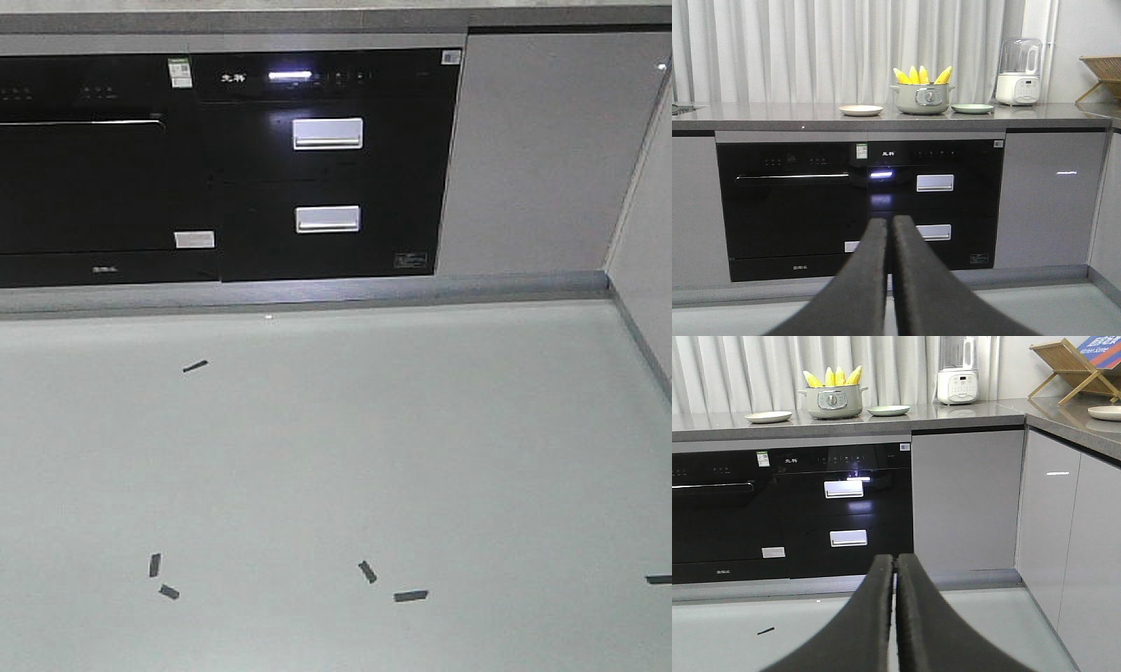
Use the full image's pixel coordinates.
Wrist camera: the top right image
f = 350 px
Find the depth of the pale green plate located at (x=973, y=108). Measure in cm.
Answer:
164.8 centimetres.
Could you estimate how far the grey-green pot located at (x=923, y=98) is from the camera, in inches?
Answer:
58.0 inches.
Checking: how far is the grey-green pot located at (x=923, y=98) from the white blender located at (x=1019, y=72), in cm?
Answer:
76.1 centimetres.
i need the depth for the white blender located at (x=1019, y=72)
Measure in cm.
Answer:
192.7 centimetres.
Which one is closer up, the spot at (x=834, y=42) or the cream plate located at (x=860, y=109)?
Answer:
The cream plate located at (x=860, y=109).
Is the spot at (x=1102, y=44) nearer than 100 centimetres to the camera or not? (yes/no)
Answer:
No.
